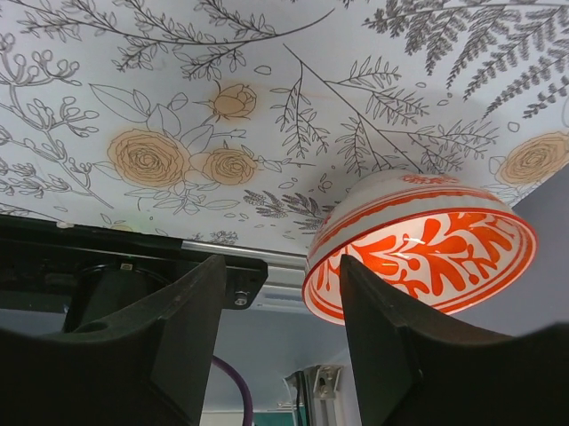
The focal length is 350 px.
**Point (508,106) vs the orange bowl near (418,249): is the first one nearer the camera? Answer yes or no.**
yes

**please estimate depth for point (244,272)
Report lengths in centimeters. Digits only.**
26.5

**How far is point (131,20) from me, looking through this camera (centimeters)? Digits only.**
12.7

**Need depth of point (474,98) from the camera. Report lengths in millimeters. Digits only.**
165

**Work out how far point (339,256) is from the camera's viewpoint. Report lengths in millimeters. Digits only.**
214

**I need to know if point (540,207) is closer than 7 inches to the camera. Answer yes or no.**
no

